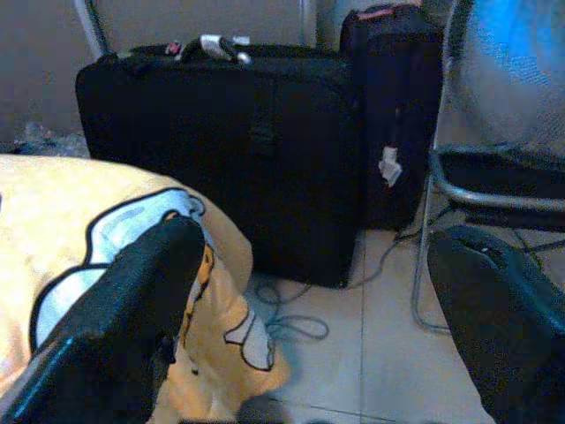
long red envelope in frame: No
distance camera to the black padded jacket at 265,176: Can't see any black padded jacket
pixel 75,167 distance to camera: 0.425 m
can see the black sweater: No
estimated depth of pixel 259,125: 0.753 m
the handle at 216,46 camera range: 0.783 m
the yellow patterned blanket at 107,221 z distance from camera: 0.363 m
